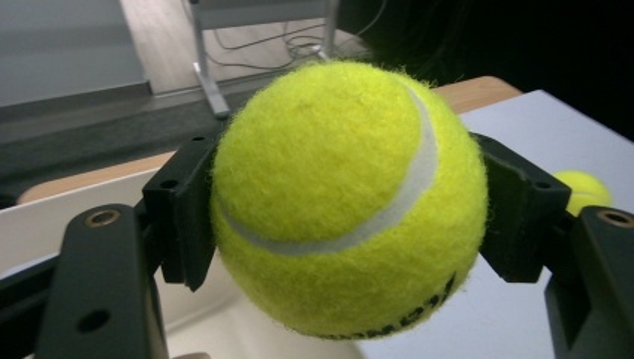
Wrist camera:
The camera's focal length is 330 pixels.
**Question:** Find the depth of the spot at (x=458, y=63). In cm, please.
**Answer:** The depth of the spot at (x=458, y=63) is 154.6 centimeters.

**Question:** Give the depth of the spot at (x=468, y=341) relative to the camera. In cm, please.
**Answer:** The z-distance from the camera to the spot at (x=468, y=341) is 26.9 centimeters.

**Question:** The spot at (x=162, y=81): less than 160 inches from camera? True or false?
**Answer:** true

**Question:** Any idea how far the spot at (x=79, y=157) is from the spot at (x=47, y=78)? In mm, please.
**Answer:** The distance separating the spot at (x=79, y=157) and the spot at (x=47, y=78) is roughly 422 millimeters.

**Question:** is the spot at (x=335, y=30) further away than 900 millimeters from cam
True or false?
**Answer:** true

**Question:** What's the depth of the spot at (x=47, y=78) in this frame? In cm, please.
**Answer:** The camera sees the spot at (x=47, y=78) at a depth of 141.0 centimeters.

